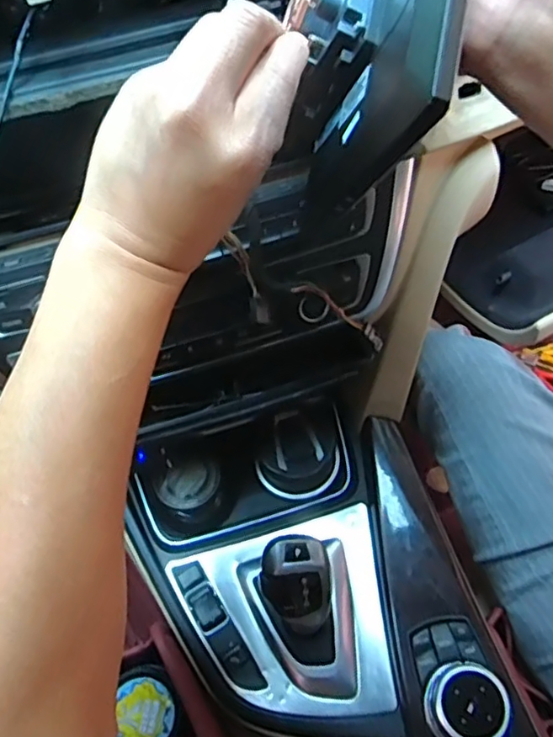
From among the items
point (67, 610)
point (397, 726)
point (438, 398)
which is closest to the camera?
point (67, 610)

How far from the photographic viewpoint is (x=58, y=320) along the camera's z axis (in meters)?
0.267

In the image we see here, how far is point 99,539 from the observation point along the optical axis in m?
0.245

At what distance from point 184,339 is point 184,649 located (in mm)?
266

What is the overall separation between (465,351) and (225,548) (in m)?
0.285

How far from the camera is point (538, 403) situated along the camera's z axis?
0.540 m

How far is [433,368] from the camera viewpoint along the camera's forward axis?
56.1cm

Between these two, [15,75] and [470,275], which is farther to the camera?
[470,275]

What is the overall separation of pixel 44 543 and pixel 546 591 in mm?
427

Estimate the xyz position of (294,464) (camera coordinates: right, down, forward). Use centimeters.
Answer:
(1.6, 8.8, 54.9)

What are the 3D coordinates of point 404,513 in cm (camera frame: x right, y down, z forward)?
(11.4, 12.9, 53.7)

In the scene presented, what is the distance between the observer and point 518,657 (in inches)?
20.85

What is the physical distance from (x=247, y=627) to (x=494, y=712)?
19.9cm

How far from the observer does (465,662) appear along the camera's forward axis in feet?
1.539

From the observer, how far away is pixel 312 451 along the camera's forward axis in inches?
21.92

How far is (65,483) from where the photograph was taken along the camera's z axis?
240 millimetres

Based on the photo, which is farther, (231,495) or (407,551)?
(231,495)

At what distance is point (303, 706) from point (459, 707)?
4.80 inches

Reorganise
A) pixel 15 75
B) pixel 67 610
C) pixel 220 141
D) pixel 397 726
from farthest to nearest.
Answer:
pixel 397 726, pixel 15 75, pixel 220 141, pixel 67 610

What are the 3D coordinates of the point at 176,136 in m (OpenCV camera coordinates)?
(-0.042, -0.097, 0.253)

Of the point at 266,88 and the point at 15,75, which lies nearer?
the point at 266,88

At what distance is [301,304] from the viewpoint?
0.428m

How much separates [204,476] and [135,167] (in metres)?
0.335
